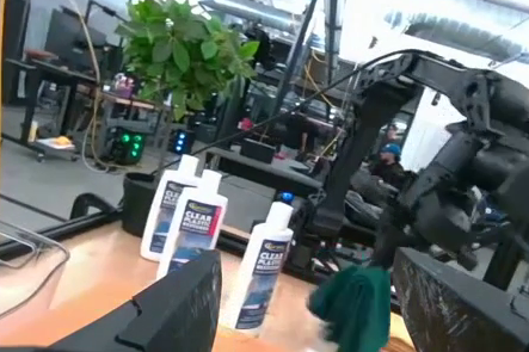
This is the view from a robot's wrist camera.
With image x growing to the right, if the target is the workstation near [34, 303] and the gripper is at the small white blue-labelled bottle near [246, 308], is the error (target x minus gripper x) positive or negative? -> Negative
Would denying that the small white blue-labelled bottle near [246, 308] is to the right of the workstation be a mistake? -> Yes
